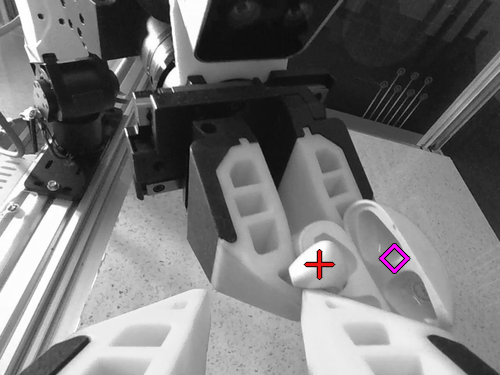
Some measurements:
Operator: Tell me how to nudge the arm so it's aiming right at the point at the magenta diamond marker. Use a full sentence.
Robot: For a straight-on approach to the point at the magenta diamond marker, shift the end effector 4.4 cm to the right and 1.0 cm up.
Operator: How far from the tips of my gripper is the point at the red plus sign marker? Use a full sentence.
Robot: The point at the red plus sign marker lies roughly 2.4 cm from the fingertips.
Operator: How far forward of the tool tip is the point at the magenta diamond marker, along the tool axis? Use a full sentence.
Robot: The approach depth from the fingertips to the point at the magenta diamond marker is about 0.9 cm.
